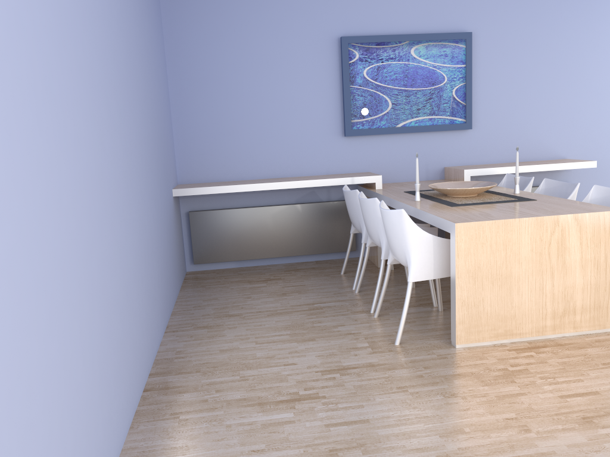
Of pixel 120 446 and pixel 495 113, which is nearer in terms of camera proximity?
pixel 120 446

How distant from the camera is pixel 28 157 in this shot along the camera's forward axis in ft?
4.74

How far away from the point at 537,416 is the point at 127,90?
258cm

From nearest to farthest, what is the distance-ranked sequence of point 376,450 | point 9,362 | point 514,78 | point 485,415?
point 9,362 → point 376,450 → point 485,415 → point 514,78

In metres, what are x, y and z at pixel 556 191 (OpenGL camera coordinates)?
(1.93, 0.29, -4.06)

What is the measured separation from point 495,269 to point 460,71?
273cm

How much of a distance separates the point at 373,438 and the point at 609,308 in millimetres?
1792

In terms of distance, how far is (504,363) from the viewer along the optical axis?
2.77 m

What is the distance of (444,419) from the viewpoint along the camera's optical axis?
2.27 m

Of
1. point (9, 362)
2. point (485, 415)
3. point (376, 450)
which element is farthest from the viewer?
point (485, 415)

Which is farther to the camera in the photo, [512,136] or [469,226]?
[512,136]

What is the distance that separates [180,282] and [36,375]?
3.19 metres

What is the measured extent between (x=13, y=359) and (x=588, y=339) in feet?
9.55

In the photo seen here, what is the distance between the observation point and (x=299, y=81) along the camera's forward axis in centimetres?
491

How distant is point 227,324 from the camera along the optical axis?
3.57 metres

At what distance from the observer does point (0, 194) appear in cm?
126

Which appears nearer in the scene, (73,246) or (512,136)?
(73,246)

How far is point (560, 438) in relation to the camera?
2088mm

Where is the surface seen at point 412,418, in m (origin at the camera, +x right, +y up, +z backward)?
(0.47, -0.82, -2.29)

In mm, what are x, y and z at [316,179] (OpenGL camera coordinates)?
(102, 432, -4647)

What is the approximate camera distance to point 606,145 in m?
5.41

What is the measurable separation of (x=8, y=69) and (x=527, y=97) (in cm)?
494

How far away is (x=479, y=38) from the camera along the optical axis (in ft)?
16.6
